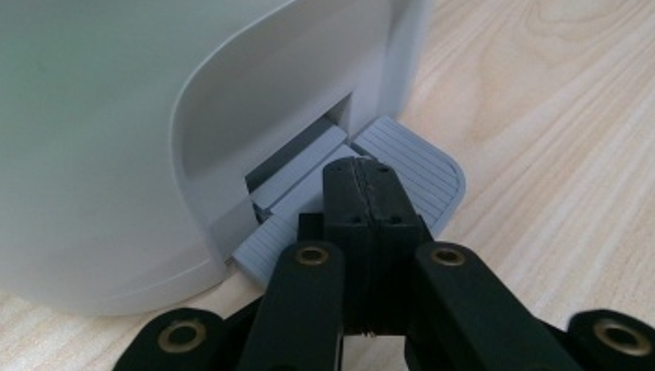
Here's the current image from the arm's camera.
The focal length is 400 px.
Question: Which is nearer to us in this shot, the point at (93, 229) or the point at (279, 191)? Answer in a sentence.
Answer: It's the point at (93, 229).

Question: Say how far the point at (269, 162) is from the grey foot pedal @ (410, 169). A rough figure will do. Answer in a sentence.
Answer: My estimate is 0.04 metres.

Question: what depth is the point at (583, 82) at
A rough figure will do. Tell me briefly.
Answer: 0.16 metres from the camera.

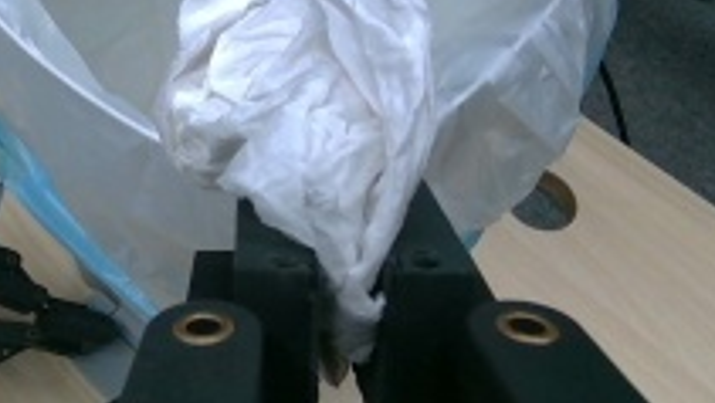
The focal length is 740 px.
Question: Which is nearer to us in this shot, the point at (581, 292) or the crumpled white paper wad @ (306, 79)? Answer in a sentence.
Answer: It's the crumpled white paper wad @ (306, 79).

Question: Say how far the crumpled white paper wad @ (306, 79) is from the point at (526, 28). A rough figure will do. Answer in a sentence.
Answer: My estimate is 0.16 metres.

Question: what depth is the point at (327, 221) at
A rough figure will do. Tell me briefly.
Answer: 0.09 metres from the camera.

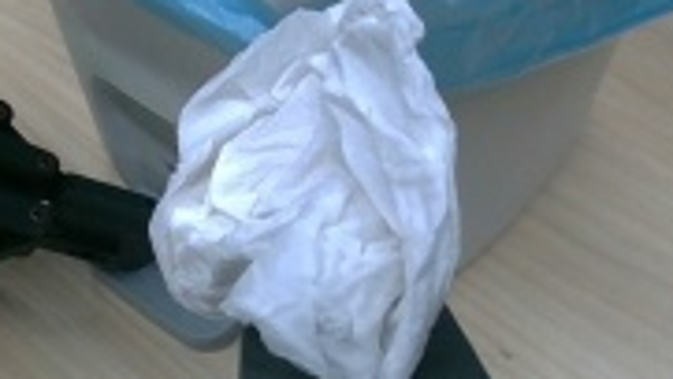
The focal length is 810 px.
Question: Which is nearer to us in this shot, the point at (369, 139) or the point at (563, 35)? Answer in a sentence.
Answer: It's the point at (369, 139).

Question: Say how far the point at (369, 139) is from the crumpled white tissue @ (317, 213). A rough figure will do. Answer in a sentence.
Answer: My estimate is 0.01 metres.

Question: what depth is the point at (633, 35) at
A rough figure will do. Tell me briefly.
Answer: 0.38 metres from the camera.

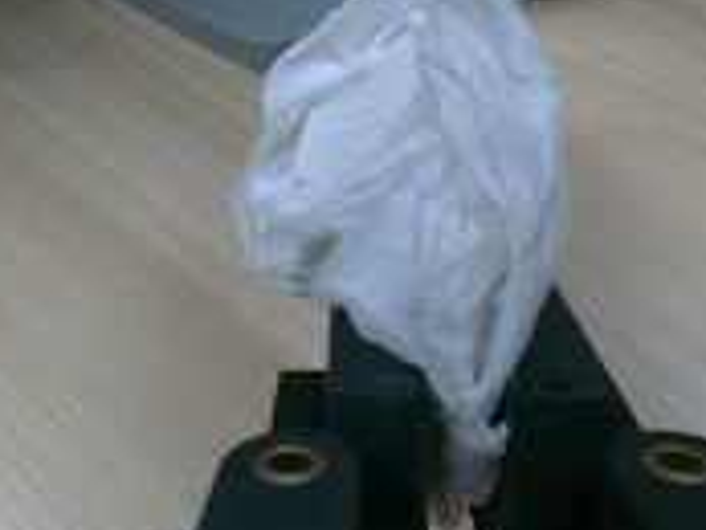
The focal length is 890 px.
Question: Which is nearer to us in this shot, the point at (108, 156) or the crumpled white tissue @ (414, 165)? Answer in a sentence.
Answer: It's the crumpled white tissue @ (414, 165).

Question: Say how far the point at (108, 156) is from the crumpled white tissue @ (414, 165). A rough figure will do. Answer in a sentence.
Answer: My estimate is 0.10 metres.

Question: what depth is the point at (593, 377) at
A rough figure will do. Tell me briefly.
Answer: 0.08 metres from the camera.

